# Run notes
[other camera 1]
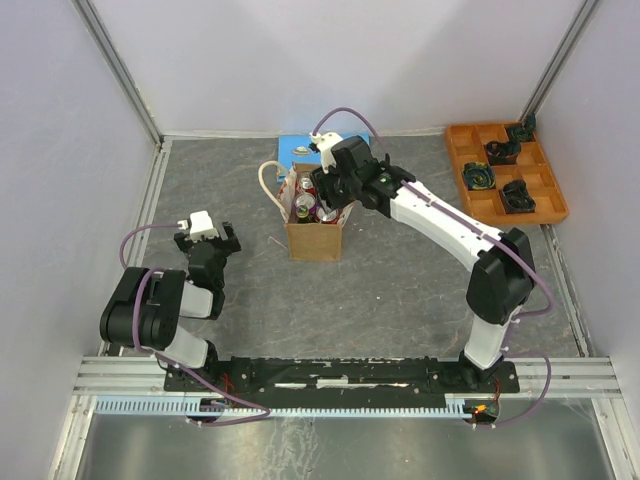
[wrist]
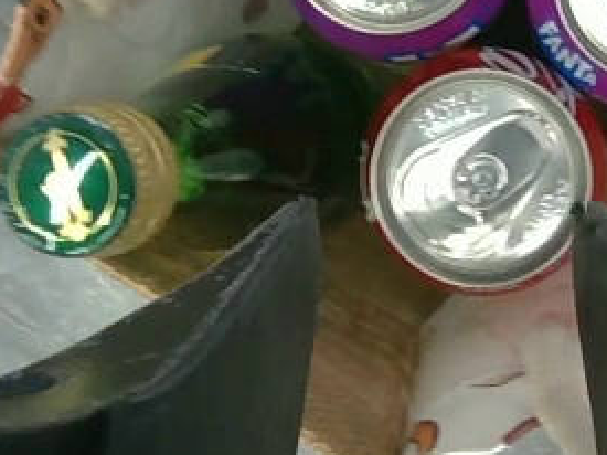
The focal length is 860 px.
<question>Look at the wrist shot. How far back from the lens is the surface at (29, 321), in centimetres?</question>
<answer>37.2 centimeters</answer>
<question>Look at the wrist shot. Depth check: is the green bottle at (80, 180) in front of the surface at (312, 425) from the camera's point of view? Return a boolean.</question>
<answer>true</answer>
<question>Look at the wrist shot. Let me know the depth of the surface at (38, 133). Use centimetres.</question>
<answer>15.0 centimeters</answer>
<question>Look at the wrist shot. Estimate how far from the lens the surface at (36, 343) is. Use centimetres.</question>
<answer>37.3 centimeters</answer>
